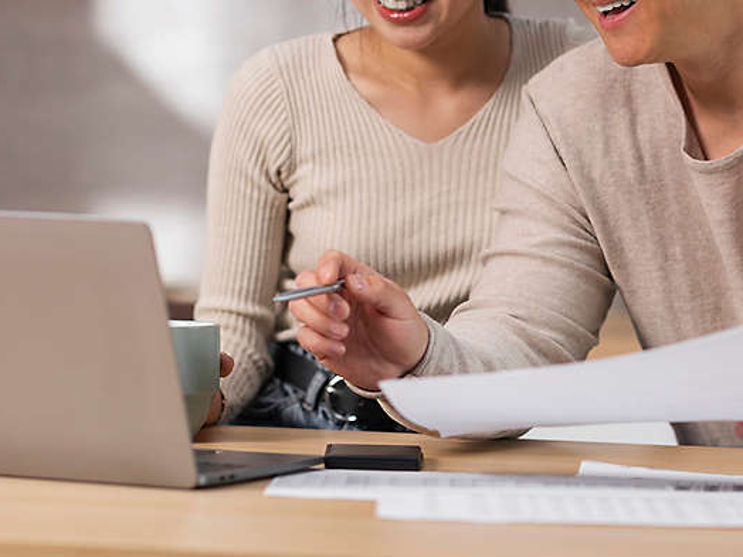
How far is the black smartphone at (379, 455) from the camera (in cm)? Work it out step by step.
Edge pixels: (323, 455), (424, 458)
Physical size across the view ≈ 7.5 cm
Size in pixels = √((424 − 323)² + (458 − 455)²) = 101 px
Focal length ≈ 3840 px
Distance = focal length × physical size / size in pixels = 3840 × 7.5 / 101 = 285.1 cm
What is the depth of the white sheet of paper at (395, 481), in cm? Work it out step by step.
Edge pixels: (267, 486), (692, 486)
Physical size across the view ≈ 31.0 cm
Size in pixels = 692 − 267 = 425 px
Distance = focal length × physical size / size in pixels = 3840 × 31.0 / 425 = 280.1 cm
